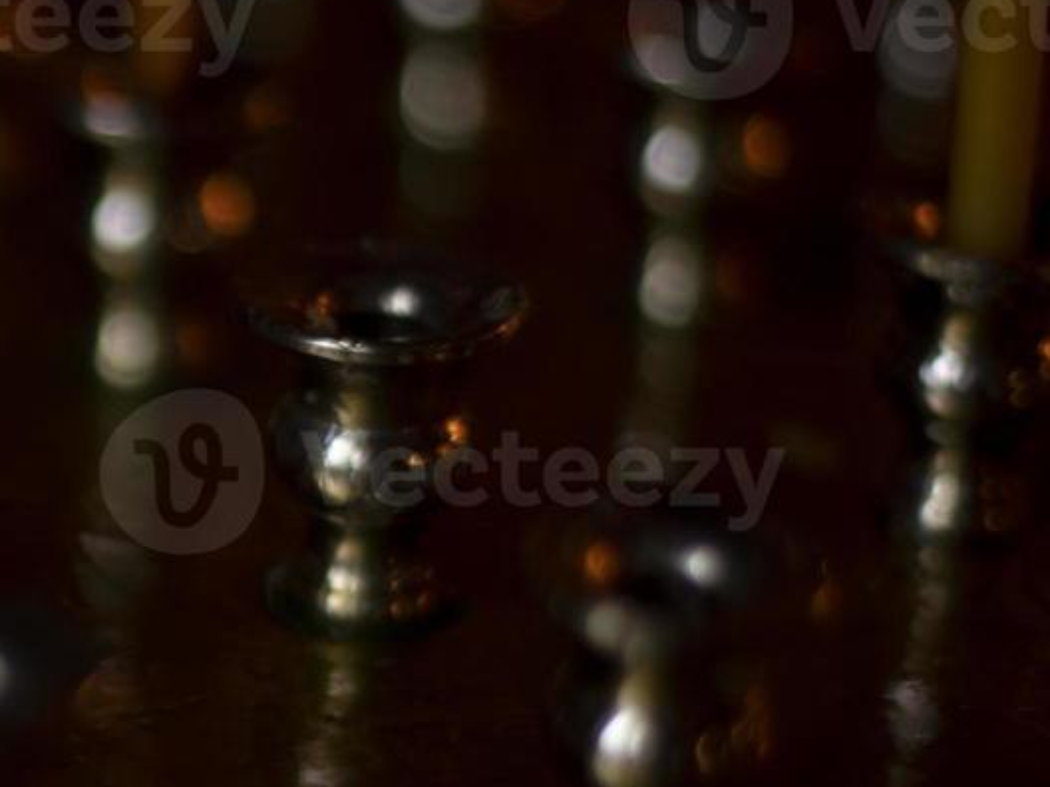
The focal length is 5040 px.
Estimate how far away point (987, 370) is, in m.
0.420
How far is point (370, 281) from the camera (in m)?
0.418
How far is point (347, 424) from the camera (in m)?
0.408
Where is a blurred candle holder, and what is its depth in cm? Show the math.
Location: (983, 362)
Opposite edges: (947, 539), (1043, 201)
Size in the image = √((1043 − 947)² + (539 − 201)²) = 351 px
Physical size ≈ 2.9 cm
Depth = focal length × physical size ÷ size in the image = 5040 × 2.9 ÷ 351 = 41.6 cm
